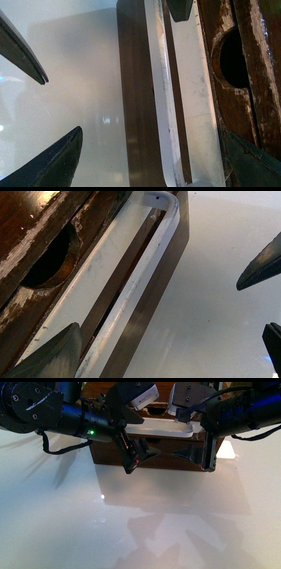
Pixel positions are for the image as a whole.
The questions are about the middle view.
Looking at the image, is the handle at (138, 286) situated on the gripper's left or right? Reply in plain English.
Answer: For alignment with the handle at (138, 286), the direction of travel is left.
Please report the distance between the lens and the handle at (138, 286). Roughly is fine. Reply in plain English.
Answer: The handle at (138, 286) has a depth from the camera of 5 in.
